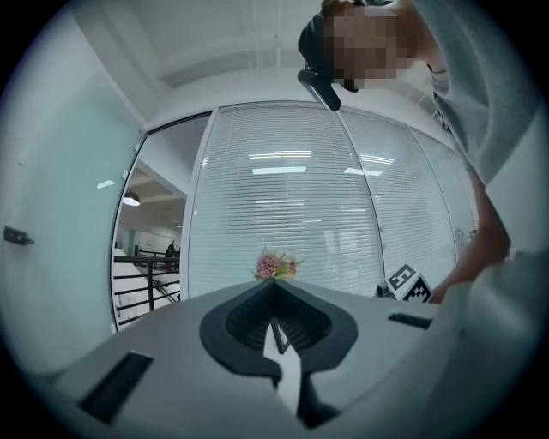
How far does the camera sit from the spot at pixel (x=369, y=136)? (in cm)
91.8

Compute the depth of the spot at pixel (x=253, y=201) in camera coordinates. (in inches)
28.7

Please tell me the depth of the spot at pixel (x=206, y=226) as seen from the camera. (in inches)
26.7

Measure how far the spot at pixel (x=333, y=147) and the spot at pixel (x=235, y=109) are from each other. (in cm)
98.0

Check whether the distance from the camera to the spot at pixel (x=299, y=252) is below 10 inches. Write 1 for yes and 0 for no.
0

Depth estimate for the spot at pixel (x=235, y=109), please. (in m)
1.002

